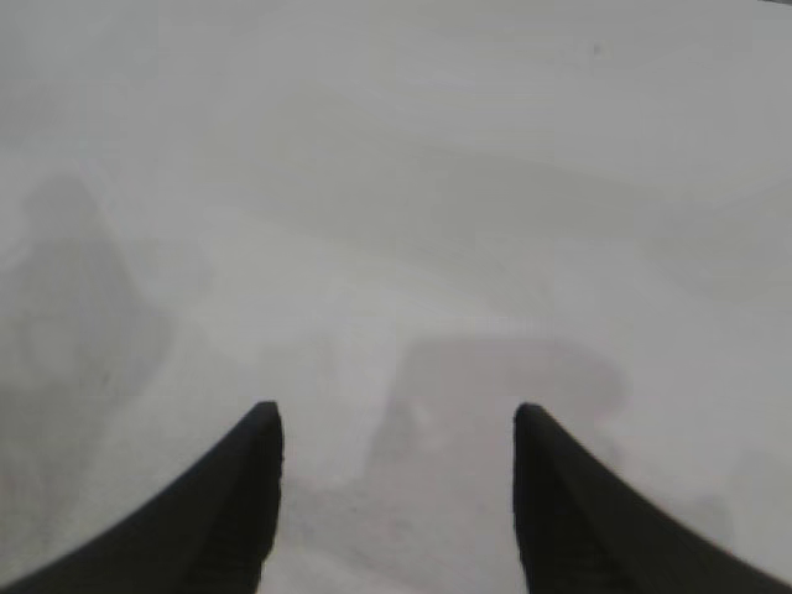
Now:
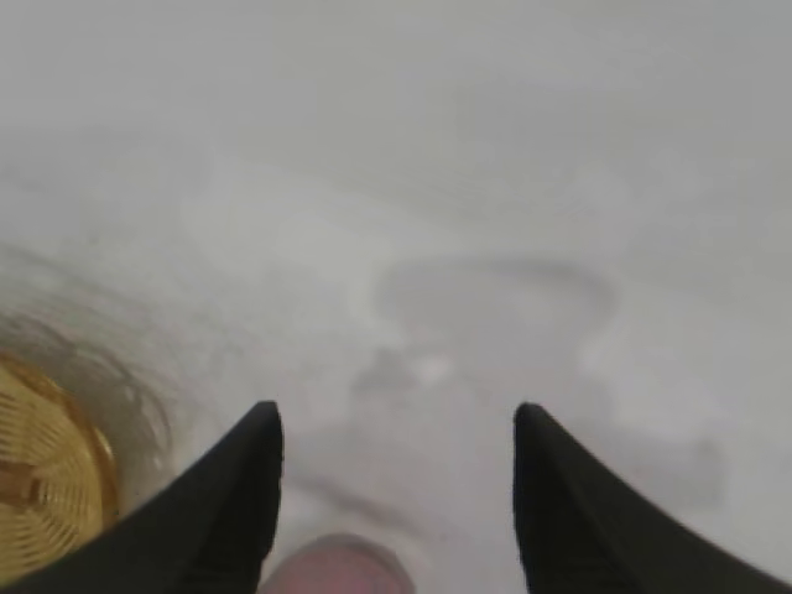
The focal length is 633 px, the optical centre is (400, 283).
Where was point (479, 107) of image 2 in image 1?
[456, 237]
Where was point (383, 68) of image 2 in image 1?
[367, 208]
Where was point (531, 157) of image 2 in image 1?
[508, 279]
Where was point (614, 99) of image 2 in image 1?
[578, 223]
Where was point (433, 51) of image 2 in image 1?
[411, 190]
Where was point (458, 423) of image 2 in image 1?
[461, 543]
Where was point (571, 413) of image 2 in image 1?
hidden
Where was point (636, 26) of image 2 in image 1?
[591, 158]
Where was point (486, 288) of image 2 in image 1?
[478, 405]
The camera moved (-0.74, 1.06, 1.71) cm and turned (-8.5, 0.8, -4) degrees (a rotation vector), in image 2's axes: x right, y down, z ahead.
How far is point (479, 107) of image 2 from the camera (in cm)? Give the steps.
Match in image 1: (456, 237)
Lens distortion: small
Corrected for the turn = (456, 237) rotated by (8.5, -0.8, 4) degrees = (455, 145)
Parallax in y = 145 - 107 = 38 px
Pixels from centre = 145 - 283 = -138 px
Depth = (focal length · move down - pixels from centre · move ahead) / parallax = (633 · 1.06 - (-138) · 1.71) / 38 = (670.98 - (-235.98)) / 38 = 906.96 / 38 = 23.9 cm
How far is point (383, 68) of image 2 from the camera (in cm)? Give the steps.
Match in image 1: (367, 208)
Lens distortion: small
Corrected for the turn = (367, 208) rotated by (8.5, -0.8, 4) degrees = (366, 108)
Parallax in y = 108 - 68 = 40 px
Pixels from centre = 108 - 283 = -175 px
Depth = (focal length · move down - pixels from centre · move ahead) / parallax = (633 · 1.06 - (-175) · 1.71) / 40 = (670.98 - (-299.25)) / 40 = 970.23 / 40 = 24.3 cm
